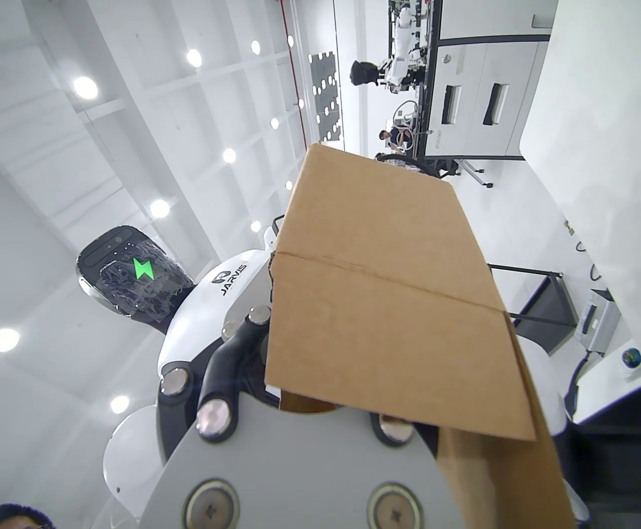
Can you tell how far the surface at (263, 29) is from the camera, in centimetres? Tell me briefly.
The surface at (263, 29) is at a depth of 552.3 centimetres.
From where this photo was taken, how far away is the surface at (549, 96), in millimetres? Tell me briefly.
Seen from the camera, the surface at (549, 96) lies at a depth of 416 millimetres.
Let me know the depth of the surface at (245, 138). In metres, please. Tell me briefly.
The surface at (245, 138) is at a depth of 5.345 metres.
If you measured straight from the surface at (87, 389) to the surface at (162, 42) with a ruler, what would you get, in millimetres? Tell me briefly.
Measured in 3D, the distance from the surface at (87, 389) to the surface at (162, 42) is 5215 millimetres.
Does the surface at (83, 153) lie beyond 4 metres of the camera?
no
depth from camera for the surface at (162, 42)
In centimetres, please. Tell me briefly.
In camera coordinates, the surface at (162, 42) has a depth of 346.5 centimetres.
